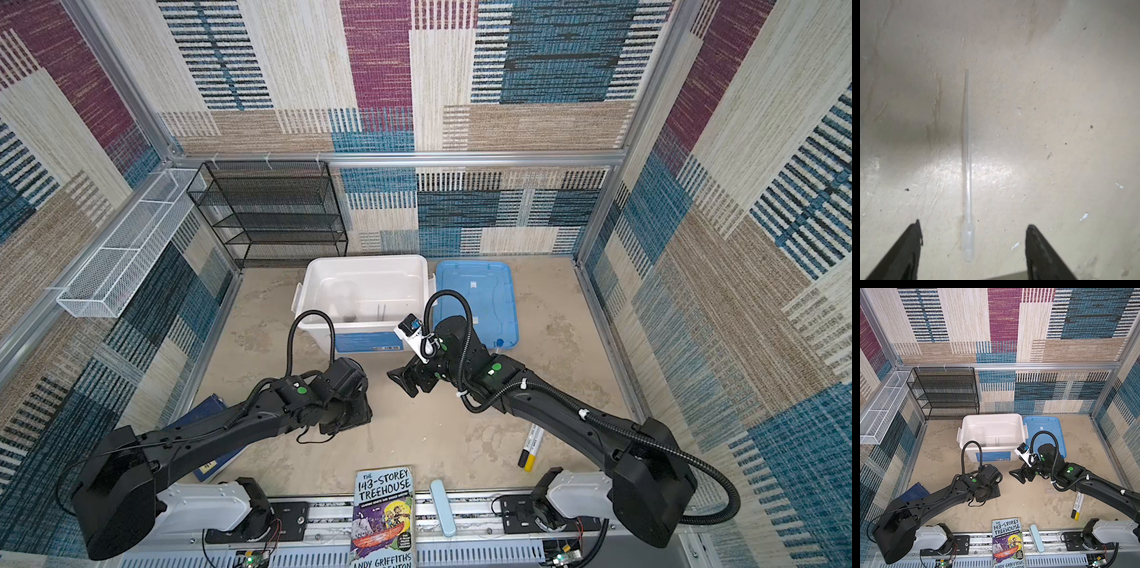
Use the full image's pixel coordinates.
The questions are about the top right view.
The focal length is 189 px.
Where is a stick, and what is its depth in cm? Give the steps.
Pixel: (966, 140)
Edge pixels: (965, 87), (968, 262)
Apparent size = √((968 − 965)² + (262 − 87)²) = 175 px
Physical size ≈ 14.3 cm
Depth = focal length × physical size / apparent size = 189 × 14.3 / 175 = 15.4 cm
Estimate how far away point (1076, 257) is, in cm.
21.1
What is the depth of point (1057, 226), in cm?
19.0
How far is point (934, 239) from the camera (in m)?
0.153
